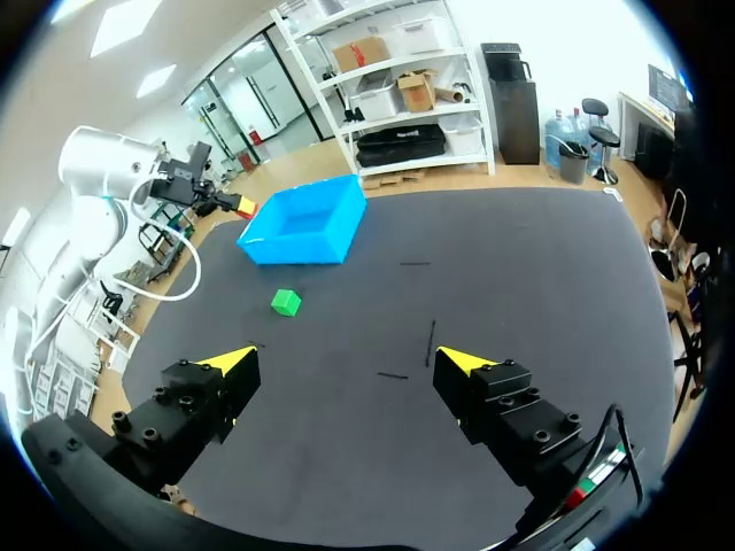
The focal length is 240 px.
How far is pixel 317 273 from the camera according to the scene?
0.413m

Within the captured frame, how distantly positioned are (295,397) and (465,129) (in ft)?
5.950

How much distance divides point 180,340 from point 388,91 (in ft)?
5.498

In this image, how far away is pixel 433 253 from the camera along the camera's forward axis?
34.6 centimetres

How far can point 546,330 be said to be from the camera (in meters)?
0.206

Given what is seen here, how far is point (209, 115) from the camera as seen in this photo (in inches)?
130.67

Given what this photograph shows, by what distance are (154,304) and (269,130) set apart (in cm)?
331.3

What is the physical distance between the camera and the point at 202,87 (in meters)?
2.942

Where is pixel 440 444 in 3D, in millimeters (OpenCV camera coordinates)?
(84, 175, 181)

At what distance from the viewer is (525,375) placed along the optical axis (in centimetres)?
6.3

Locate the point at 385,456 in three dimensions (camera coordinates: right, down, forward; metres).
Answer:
(0.031, 0.193, 0.192)

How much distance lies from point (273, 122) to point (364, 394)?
4.288 metres

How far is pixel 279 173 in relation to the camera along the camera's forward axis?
3074 millimetres

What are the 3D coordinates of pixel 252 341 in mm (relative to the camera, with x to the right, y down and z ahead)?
(-170, 123, 366)

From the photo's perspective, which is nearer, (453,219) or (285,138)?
(453,219)

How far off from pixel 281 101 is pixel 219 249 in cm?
371.0

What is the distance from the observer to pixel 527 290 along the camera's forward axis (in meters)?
0.246

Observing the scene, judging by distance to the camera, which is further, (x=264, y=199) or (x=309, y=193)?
(x=264, y=199)

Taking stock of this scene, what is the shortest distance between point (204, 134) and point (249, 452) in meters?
5.248

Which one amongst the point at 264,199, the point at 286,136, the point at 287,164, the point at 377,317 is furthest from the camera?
the point at 286,136

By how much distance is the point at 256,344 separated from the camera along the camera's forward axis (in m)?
0.356

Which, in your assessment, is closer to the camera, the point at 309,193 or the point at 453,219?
the point at 453,219

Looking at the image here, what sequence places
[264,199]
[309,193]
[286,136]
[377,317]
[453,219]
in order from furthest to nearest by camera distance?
1. [286,136]
2. [264,199]
3. [309,193]
4. [453,219]
5. [377,317]
